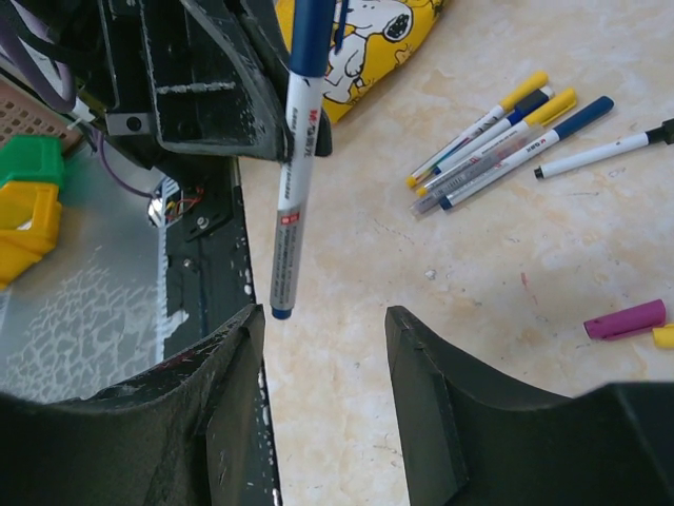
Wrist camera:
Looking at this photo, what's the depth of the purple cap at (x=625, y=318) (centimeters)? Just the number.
23.7
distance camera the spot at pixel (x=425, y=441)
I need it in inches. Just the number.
3.5
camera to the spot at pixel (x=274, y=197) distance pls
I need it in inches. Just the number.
17.8
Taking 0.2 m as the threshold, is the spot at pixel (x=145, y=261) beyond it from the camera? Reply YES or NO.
YES.
